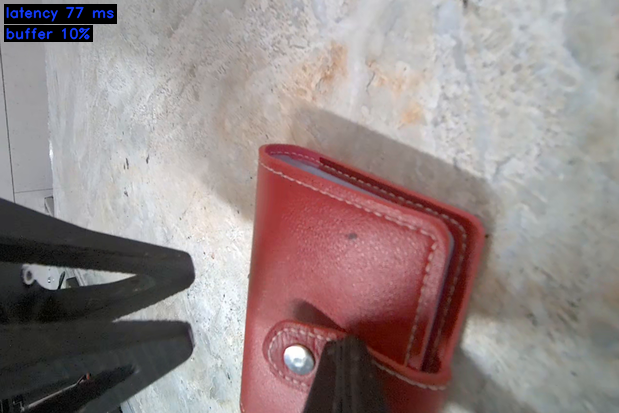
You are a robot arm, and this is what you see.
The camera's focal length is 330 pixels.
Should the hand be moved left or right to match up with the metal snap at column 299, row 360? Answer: Left.
